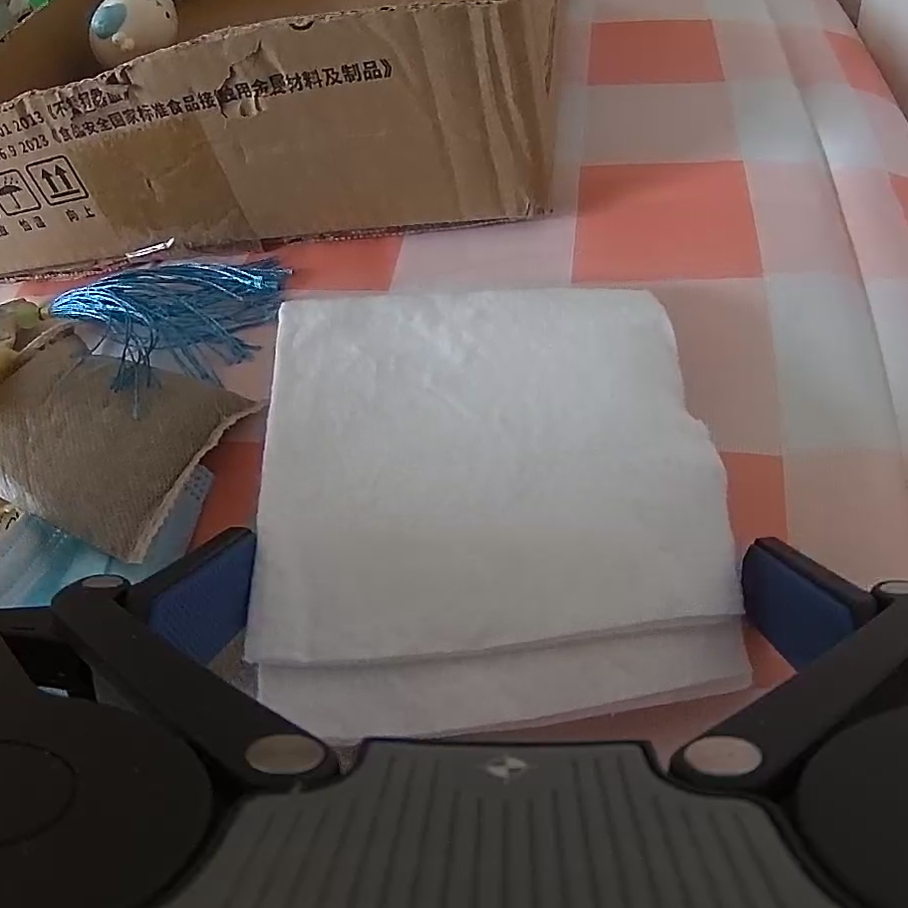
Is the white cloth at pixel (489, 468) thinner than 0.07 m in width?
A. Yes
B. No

B

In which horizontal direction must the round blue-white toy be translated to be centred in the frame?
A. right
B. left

A

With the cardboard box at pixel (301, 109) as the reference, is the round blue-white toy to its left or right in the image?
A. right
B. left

B

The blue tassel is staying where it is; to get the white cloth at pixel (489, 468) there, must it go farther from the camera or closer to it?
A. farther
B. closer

A

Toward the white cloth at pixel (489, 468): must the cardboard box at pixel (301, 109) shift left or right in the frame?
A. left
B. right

B

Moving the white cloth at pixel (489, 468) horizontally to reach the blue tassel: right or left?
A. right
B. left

B

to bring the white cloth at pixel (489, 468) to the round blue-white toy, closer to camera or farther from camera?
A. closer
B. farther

B

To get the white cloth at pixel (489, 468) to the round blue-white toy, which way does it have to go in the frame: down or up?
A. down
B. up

B

